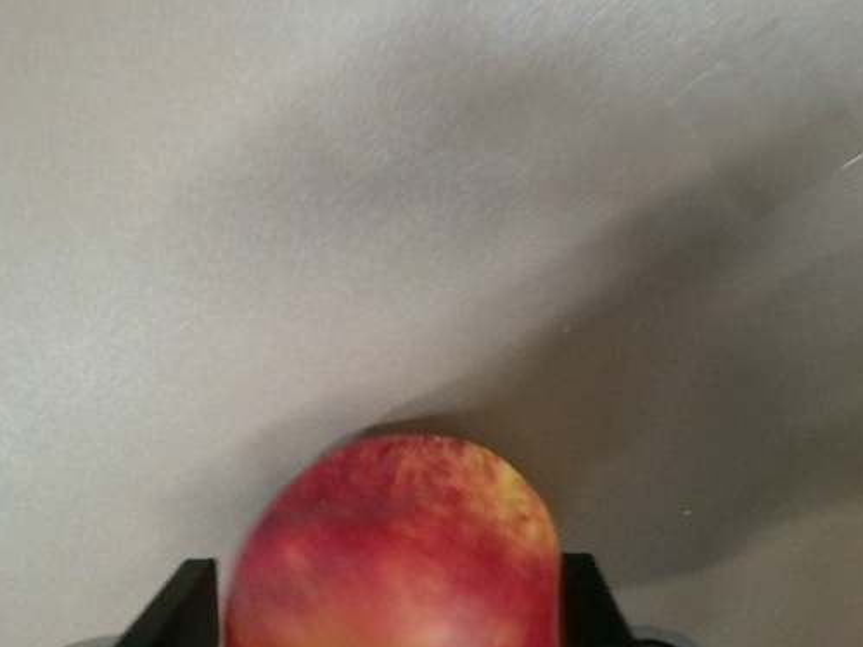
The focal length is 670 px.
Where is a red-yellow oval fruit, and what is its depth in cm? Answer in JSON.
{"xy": [391, 604], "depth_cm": 10.3}
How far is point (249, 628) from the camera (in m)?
0.111
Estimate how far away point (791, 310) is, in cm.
13.0
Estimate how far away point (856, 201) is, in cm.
12.1
